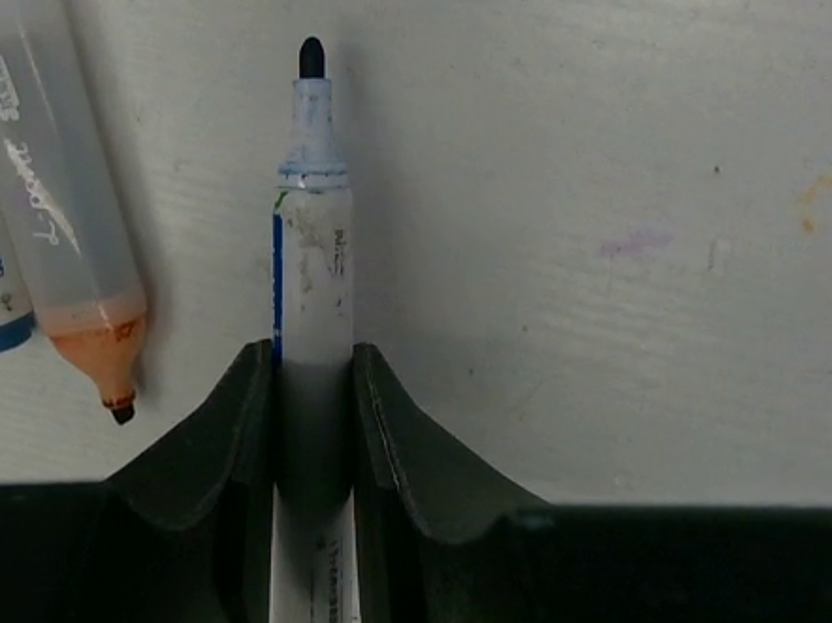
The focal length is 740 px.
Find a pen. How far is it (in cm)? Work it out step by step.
Pixel: (311, 221)
Edges: (273, 349), (350, 350)
Apparent size = √((350 − 273)² + (350 − 349)²) = 77 px
Physical size ≈ 1.3 cm
Depth = focal length × physical size / apparent size = 740 × 1.3 / 77 = 12.5 cm
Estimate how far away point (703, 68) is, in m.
0.132
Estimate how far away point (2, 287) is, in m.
0.157
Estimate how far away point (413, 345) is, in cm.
15.5
